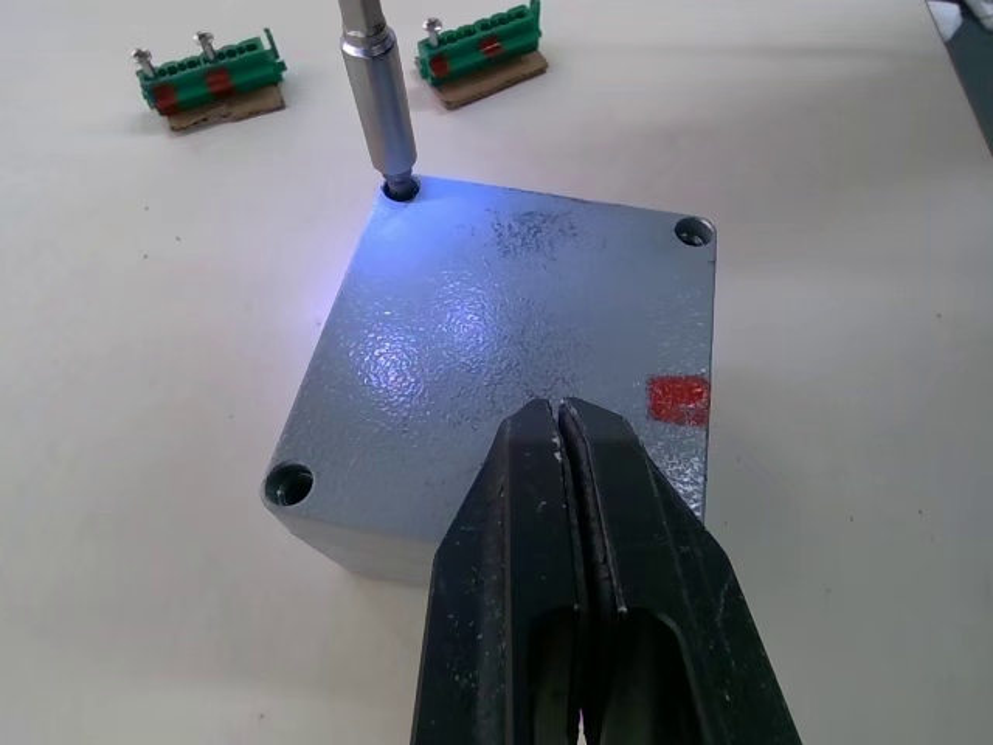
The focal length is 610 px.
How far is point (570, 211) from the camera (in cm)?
13.0
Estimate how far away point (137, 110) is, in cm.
23.2
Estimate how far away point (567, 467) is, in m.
0.07
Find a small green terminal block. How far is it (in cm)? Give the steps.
Pixel: (463, 50)
Edges: (417, 55), (541, 32)
Span in pixels = √((541 − 417)² + (55 − 32)²) = 126 px
True span ≈ 4.8 cm
Distance = focal length × true span ÷ span in pixels = 610 × 4.8 ÷ 126 = 23.2 cm
